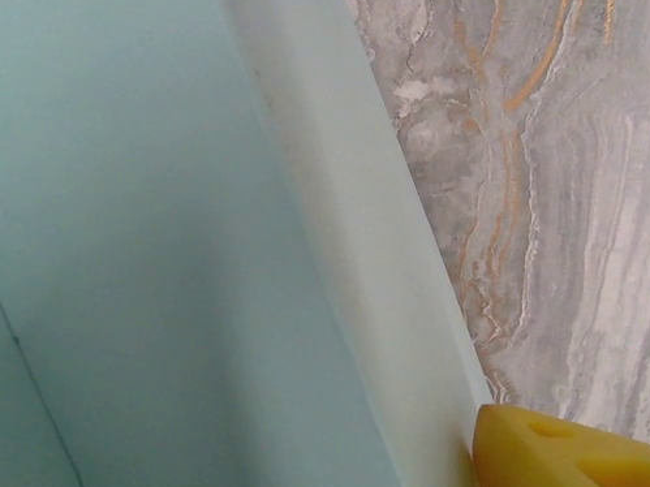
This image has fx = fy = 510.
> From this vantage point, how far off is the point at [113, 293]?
2.4 inches.
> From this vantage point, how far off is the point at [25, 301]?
2.2 inches.
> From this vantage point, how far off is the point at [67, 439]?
2.3 inches.
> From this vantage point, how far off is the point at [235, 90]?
2.2 inches.
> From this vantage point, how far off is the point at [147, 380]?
2.4 inches.
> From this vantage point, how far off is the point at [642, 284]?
5.9 inches.
